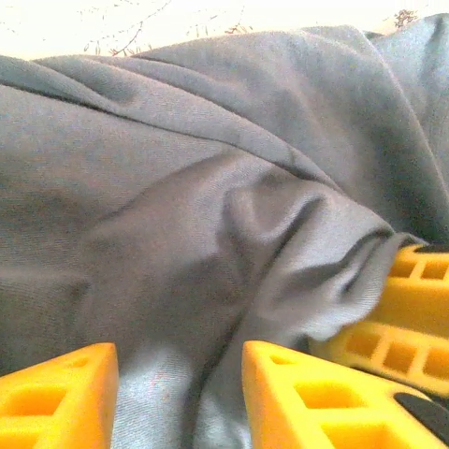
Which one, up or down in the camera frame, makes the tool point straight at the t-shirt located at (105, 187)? up
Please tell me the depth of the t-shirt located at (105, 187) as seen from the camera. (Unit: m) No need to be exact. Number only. 0.12
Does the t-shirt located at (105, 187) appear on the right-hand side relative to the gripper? No
